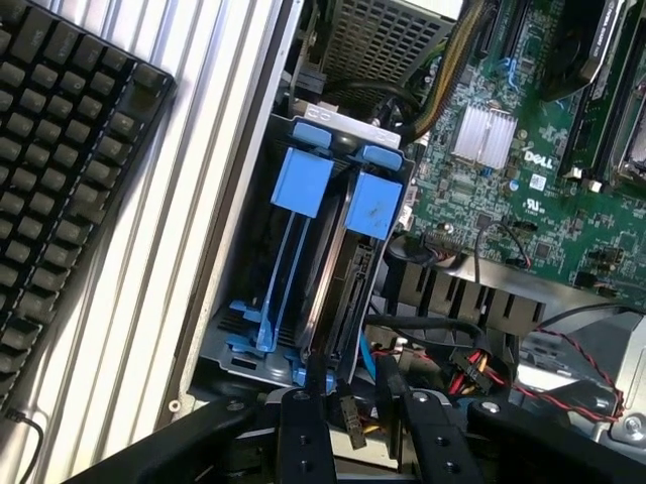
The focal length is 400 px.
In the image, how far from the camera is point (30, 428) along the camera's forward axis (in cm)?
32.3

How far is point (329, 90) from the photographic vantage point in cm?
24.0

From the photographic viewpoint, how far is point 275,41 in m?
0.158

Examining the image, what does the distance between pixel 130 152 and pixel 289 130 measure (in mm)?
181

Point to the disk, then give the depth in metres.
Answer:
[342,304], 0.188 metres

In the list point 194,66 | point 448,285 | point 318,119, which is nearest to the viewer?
point 318,119

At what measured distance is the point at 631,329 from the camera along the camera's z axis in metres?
0.261

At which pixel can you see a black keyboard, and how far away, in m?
(61, 151), 0.280 m

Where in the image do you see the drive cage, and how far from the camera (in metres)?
(237, 348), 0.202 metres

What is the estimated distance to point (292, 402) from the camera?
0.341 ft

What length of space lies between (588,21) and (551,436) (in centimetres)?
30.2

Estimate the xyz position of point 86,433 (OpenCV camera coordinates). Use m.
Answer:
(-0.201, 0.159, 0.334)

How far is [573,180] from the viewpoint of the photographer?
13.07 inches

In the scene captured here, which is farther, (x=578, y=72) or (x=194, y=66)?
(x=194, y=66)

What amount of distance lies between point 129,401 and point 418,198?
298 millimetres

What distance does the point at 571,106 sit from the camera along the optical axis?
332mm

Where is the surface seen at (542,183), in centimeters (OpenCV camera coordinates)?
(18.6, -5.4, 33.3)

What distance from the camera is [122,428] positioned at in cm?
33.7

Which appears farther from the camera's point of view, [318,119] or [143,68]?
[143,68]

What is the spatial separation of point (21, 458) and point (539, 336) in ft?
1.489
